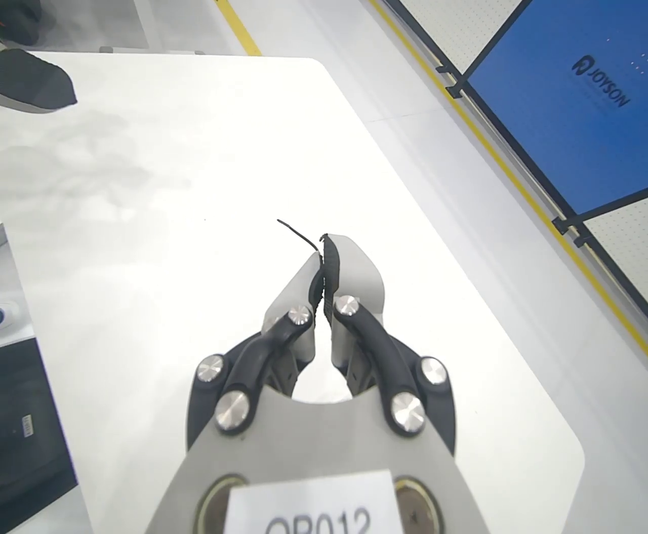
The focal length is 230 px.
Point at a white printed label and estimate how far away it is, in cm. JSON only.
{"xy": [358, 503], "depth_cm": 4.3}
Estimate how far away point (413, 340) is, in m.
0.37
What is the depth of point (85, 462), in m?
0.21
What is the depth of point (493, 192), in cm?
156.1
